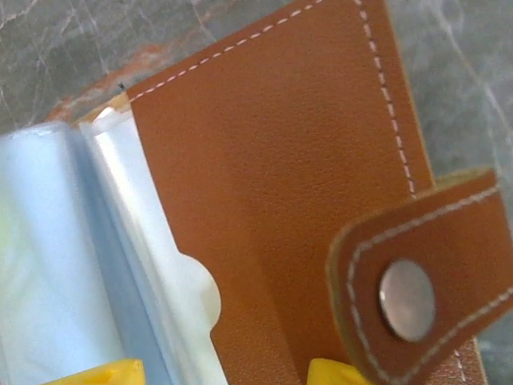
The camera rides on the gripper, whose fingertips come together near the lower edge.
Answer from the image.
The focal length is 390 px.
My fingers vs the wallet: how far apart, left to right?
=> Probably 0.5in to the right.
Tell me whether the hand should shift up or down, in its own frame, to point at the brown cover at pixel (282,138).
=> It's up.
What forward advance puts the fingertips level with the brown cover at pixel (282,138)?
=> It's 0.6in.
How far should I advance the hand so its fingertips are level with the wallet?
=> 0.5in in the pointing direction.
